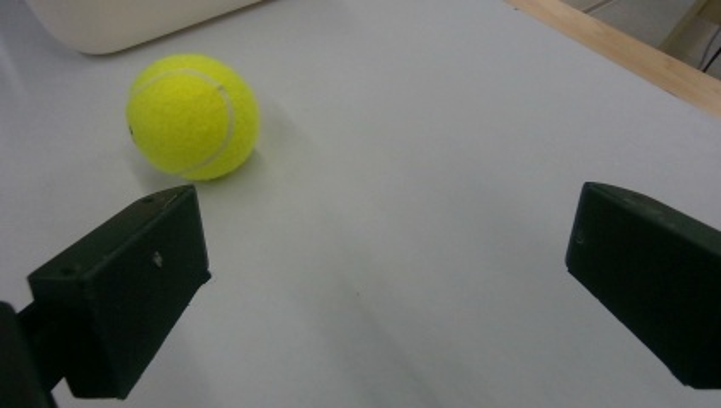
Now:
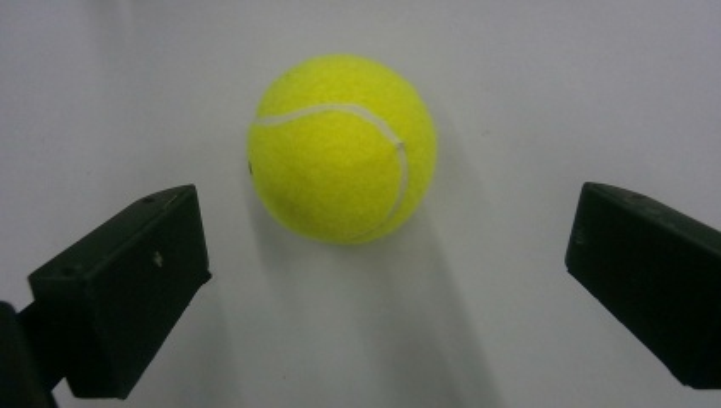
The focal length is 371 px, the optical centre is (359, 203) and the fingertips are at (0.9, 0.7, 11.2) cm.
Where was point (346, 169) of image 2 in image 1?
[188, 101]
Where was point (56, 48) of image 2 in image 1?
out of view
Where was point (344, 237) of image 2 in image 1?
[202, 156]
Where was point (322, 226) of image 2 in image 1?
[184, 147]
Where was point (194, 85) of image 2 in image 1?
[85, 123]
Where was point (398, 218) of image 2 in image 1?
[238, 141]
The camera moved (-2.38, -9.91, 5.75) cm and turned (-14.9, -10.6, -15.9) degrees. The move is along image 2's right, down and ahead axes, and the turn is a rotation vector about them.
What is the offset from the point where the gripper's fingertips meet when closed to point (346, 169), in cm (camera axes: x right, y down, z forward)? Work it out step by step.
In image 1: (188, 101)
Lens distortion: small
Corrected for the turn = (188, 101) rotated by (14.9, 10.6, 15.9) degrees = (299, -41)
Disparity in y = -41 − 169 = -210 px
Pixels from centre = -41 − 203 = -244 px
Depth = (focal length × move down − pixels from centre × move ahead) / disparity = (371 × (-9.91) − (-244) × 5.75) / (-210) = (-3676.61 − (-1403)) / (-210) = -2273.61 / (-210) = 10.8 cm
Right of the camera = (x − centre x) × depth / focal length = (346 − 359) × 10.8 / 371 = -0.4 cm
Down from the camera = (y − centre y) × depth / focal length = (169 − 203) × 10.8 / 371 = -1.0 cm
Offset = (right, down, depth) − fingertips = (-0.4, -1.0, 10.8) − (0.9, 0.7, 11.2) = (-1.3, -1.7, -0.4) cm
Would the fingertips close on that exact spot? maybe
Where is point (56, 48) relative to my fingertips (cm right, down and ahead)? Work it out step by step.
In image 1: out of view, so can't triangulate
Estimated depth ≈ 19.0 cm
Right of the camera ≈ -15.7 cm
Down from the camera ≈ -8.0 cm
Offset = (right, down, depth) − fingertips = (-15.7, -8.0, 19.0) − (0.9, 0.7, 11.2) = (-16.6, -8.7, 7.8) cm
Would the fingertips close on that exact spot? no
